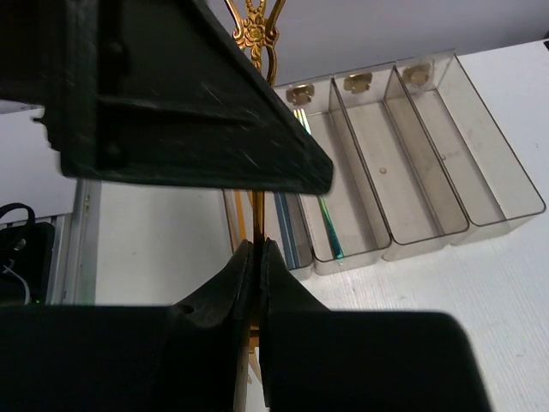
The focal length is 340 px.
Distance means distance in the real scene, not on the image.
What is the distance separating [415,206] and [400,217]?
0.081 feet

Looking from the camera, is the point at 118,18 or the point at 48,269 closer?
the point at 118,18

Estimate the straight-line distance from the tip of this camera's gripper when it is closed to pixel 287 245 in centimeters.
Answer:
24.7

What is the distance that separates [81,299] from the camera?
397 mm

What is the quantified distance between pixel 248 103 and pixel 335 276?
0.30 metres

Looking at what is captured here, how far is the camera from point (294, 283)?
0.313 ft

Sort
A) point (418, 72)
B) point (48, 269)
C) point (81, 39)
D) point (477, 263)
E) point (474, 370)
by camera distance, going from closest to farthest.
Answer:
point (474, 370)
point (81, 39)
point (477, 263)
point (48, 269)
point (418, 72)

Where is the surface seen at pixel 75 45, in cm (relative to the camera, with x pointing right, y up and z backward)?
(-5.3, 4.4, -8.9)

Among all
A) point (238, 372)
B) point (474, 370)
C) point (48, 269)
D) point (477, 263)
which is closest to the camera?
point (474, 370)

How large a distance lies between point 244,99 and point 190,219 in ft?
1.08

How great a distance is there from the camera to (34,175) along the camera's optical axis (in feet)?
1.51

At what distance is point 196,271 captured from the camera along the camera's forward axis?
0.39m

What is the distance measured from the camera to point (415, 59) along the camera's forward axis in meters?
0.41

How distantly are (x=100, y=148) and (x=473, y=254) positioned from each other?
1.299ft

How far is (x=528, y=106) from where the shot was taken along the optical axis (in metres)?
0.45

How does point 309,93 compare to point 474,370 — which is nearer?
point 474,370

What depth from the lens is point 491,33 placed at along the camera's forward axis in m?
0.51

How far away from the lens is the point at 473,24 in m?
0.49

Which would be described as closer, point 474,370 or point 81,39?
point 474,370

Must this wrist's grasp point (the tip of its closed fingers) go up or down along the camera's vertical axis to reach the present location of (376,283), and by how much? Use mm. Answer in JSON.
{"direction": "down", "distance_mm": 64}

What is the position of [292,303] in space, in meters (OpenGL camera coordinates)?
(0.004, -0.022, -0.080)

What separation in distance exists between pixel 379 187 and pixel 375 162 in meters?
0.04

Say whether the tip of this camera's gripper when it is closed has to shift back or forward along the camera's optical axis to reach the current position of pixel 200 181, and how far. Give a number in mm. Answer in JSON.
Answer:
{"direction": "back", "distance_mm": 40}

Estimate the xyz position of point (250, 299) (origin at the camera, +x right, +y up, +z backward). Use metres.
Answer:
(-0.006, -0.023, -0.087)

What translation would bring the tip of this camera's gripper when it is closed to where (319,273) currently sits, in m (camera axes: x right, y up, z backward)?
(0.056, -0.052, -0.221)

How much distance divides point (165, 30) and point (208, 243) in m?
0.32

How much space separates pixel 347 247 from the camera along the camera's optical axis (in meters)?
0.39
